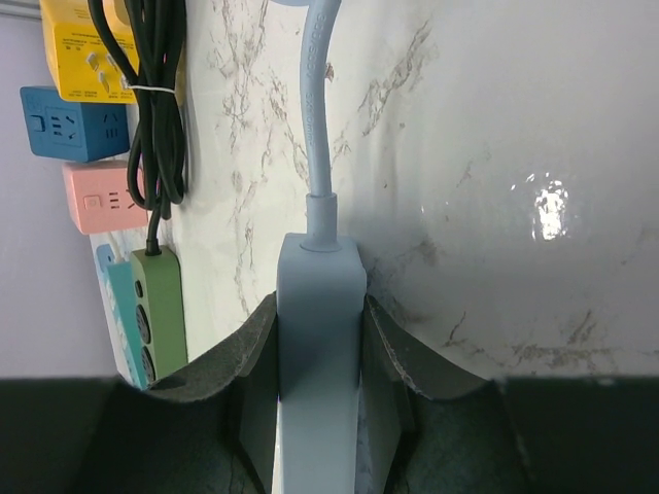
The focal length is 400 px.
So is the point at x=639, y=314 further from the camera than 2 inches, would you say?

yes

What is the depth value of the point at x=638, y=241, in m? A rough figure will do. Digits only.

0.09

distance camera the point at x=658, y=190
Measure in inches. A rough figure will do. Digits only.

3

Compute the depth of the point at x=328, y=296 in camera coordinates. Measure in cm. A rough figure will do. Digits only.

12

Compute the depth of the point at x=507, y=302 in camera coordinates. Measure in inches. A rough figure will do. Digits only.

4

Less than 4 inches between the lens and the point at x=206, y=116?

no

